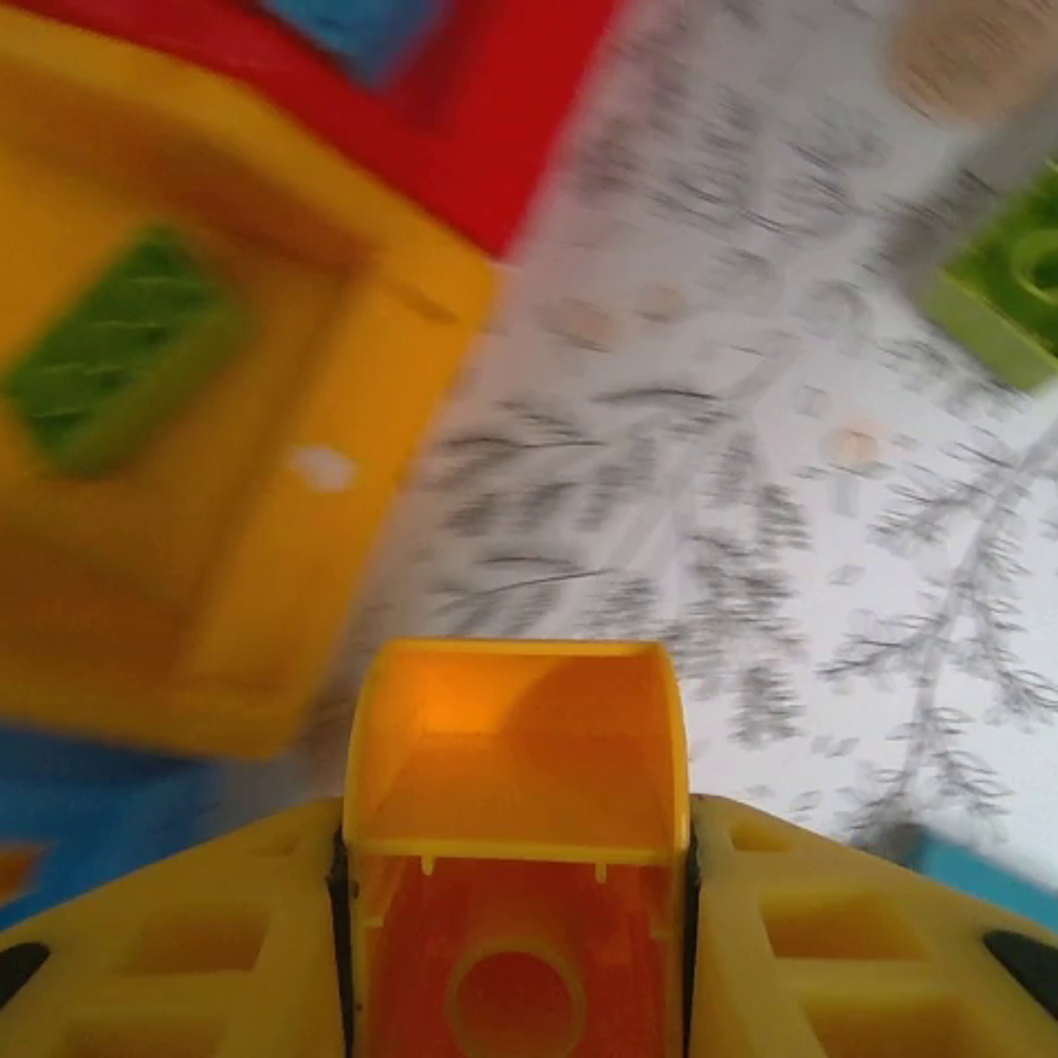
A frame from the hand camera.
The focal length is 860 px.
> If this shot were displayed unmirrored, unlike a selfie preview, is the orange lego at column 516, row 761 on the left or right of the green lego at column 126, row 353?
right
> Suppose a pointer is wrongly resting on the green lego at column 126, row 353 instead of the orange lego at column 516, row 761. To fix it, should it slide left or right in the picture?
right
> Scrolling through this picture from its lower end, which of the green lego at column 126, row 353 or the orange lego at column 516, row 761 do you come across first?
the orange lego
